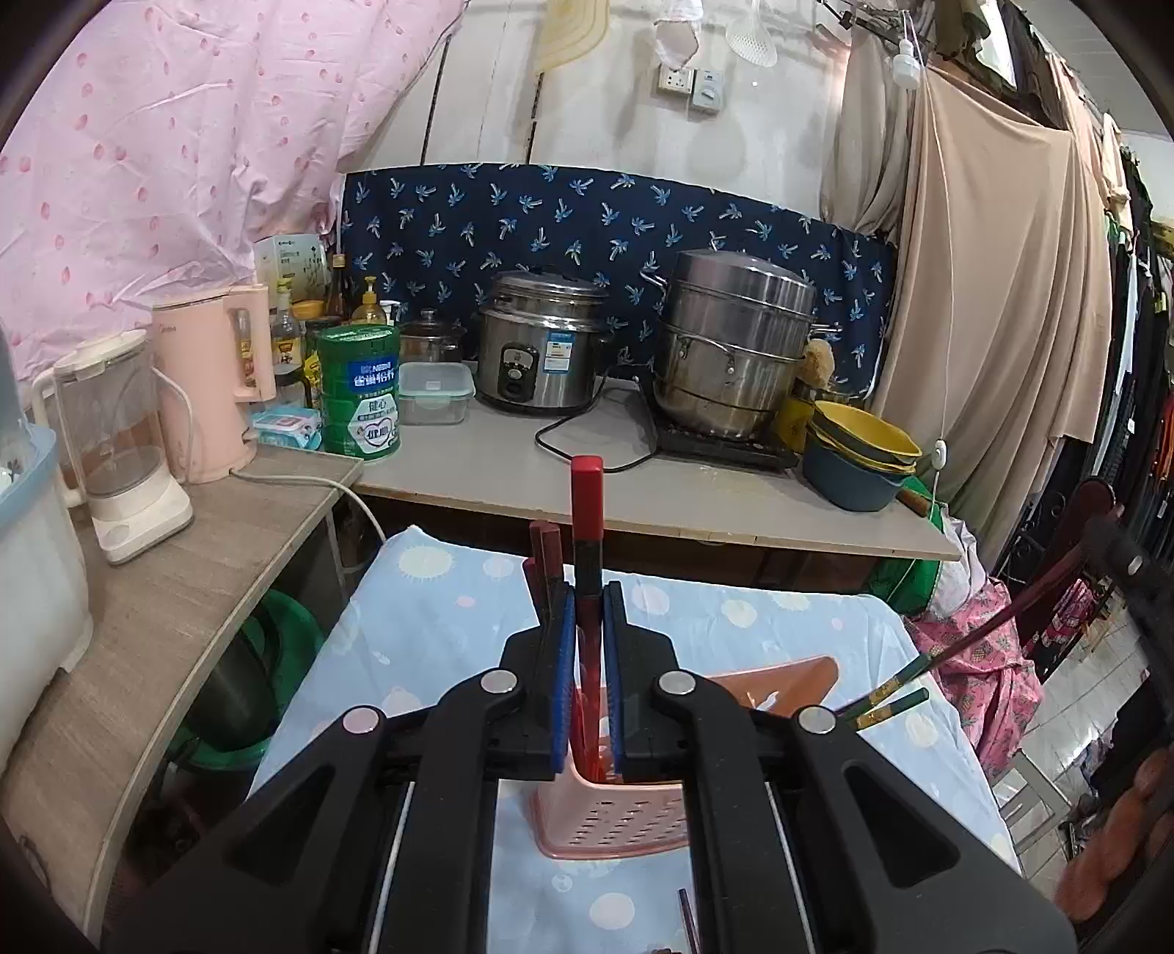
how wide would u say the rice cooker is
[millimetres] ~228 mm
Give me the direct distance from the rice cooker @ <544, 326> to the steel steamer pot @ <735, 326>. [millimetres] ~334 mm
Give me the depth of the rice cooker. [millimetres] ~775 mm
